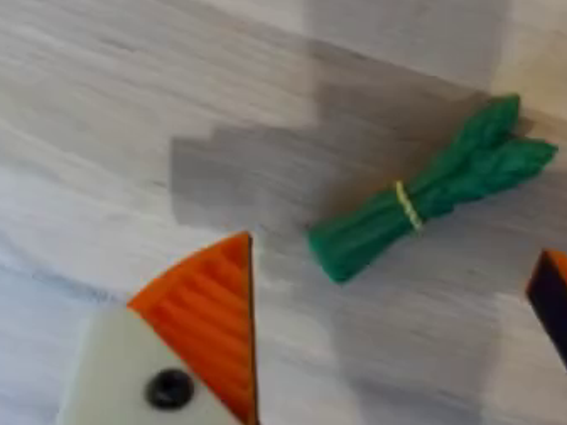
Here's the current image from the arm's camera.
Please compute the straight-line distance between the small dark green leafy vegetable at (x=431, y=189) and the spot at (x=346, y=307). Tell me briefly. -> roughly 7.2 centimeters
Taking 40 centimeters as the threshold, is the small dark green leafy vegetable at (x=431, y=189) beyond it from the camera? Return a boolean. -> False
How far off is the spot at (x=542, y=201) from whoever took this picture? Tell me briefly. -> About 26.3 centimeters from the camera.
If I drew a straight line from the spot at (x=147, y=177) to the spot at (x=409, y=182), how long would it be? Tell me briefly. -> About 11.1 centimeters apart.
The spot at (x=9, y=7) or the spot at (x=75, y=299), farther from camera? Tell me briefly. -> The spot at (x=75, y=299), by depth.
